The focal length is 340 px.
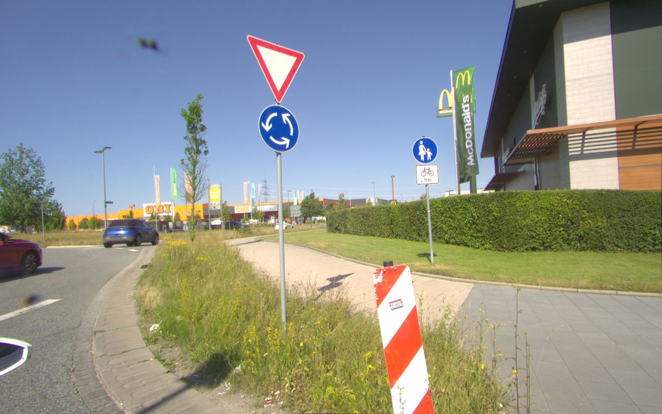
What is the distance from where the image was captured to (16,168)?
40.1 meters

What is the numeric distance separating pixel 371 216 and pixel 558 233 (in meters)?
9.62

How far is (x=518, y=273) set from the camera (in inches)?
265

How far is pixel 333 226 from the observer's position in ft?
79.3

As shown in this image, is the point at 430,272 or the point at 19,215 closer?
the point at 430,272

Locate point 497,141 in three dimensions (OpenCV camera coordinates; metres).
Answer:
(19.07, -7.93, 38.87)

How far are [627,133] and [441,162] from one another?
408 inches

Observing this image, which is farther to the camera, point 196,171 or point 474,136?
point 474,136

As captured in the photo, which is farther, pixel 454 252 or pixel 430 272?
pixel 454 252

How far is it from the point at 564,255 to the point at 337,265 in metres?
5.77

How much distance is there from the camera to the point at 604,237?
8.63 meters

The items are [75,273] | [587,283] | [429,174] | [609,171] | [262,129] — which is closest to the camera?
[262,129]

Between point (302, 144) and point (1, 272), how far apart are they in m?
8.92

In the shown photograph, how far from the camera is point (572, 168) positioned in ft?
44.8

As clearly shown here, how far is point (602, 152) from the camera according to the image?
13.3 m

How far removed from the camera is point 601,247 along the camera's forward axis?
866 centimetres

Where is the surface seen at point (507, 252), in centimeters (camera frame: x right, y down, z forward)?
(504, 108, 970)

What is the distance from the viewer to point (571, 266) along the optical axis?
23.7 feet

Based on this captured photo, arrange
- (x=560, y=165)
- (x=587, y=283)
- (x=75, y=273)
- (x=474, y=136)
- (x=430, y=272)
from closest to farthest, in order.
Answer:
(x=587, y=283)
(x=430, y=272)
(x=75, y=273)
(x=560, y=165)
(x=474, y=136)

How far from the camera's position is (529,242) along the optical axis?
9.43 metres

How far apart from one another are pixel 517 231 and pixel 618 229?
2222 millimetres

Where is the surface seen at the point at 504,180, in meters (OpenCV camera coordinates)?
(17.60, -3.19, 34.30)

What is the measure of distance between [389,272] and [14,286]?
8.19 metres
